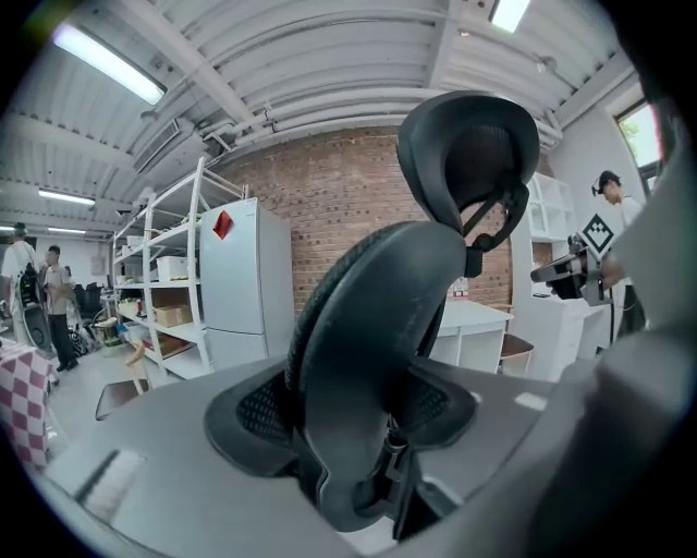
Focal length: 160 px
How far into the scene is the spot at (468, 364), counting from the camera?
A: 0.3 metres B: 1.1 metres C: 0.7 metres D: 0.5 metres
B: 1.1 metres
Tell me how far into the scene the spot at (377, 211) sits, measured from the camera.
A: 1.4 metres B: 1.0 metres
A: 1.4 metres
Depth to the spot at (239, 178), please.
A: 1.6 metres B: 0.8 metres
A: 1.6 metres
Where along the depth axis is the spot at (339, 147), counting from the camera?
A: 1.5 metres B: 0.7 metres C: 3.1 metres D: 0.3 metres
A: 1.5 metres
Checking: how far is the spot at (271, 172) from my camera right now?
A: 2.6 metres B: 7.2 metres C: 4.3 metres D: 1.6 metres
D: 1.6 metres
Work out how far the spot at (310, 274) is from the spot at (345, 129).
A: 3.3 metres B: 0.8 metres C: 0.4 metres D: 1.6 metres
D: 1.6 metres
Is the spot at (345, 129) nearer than 2.5 metres to the camera or not?
A: No B: Yes
B: Yes
How far away does the spot at (310, 274) sit from the point where this was shot?
A: 1.5 metres B: 0.4 metres C: 0.8 metres D: 0.2 metres
A: 1.5 metres
